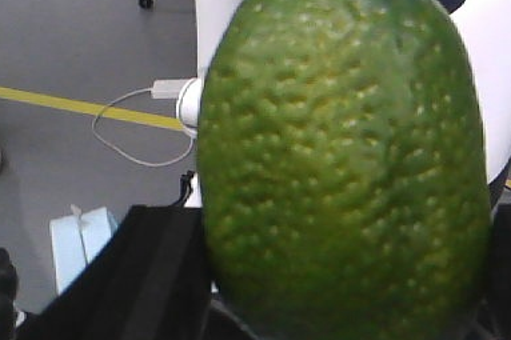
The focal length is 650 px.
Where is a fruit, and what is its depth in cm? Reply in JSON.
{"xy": [342, 174], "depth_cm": 10.1}
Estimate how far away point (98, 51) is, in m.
2.768
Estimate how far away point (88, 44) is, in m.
2.816
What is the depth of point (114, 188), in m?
2.022
